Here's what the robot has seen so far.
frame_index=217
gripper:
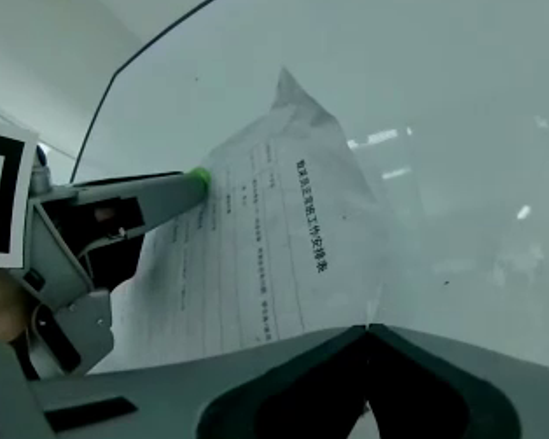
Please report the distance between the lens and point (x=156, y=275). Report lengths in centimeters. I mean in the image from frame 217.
24.5 cm
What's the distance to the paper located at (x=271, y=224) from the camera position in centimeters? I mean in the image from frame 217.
17.9 cm
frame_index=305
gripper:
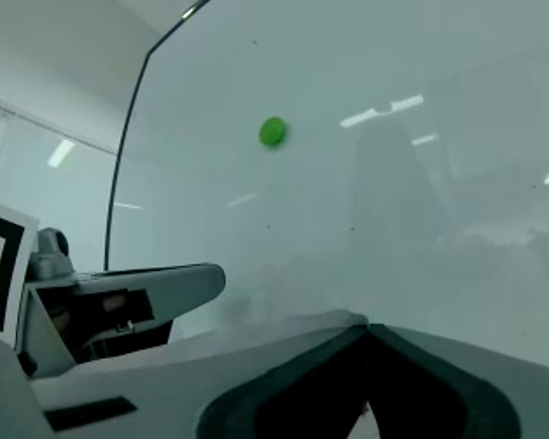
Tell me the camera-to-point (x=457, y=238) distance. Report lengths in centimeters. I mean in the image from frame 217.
10.9 cm
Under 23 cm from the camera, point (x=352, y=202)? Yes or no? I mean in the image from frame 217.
yes
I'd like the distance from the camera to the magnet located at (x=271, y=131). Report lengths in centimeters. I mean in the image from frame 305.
24.6 cm
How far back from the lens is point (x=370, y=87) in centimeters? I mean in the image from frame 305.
18.8 cm
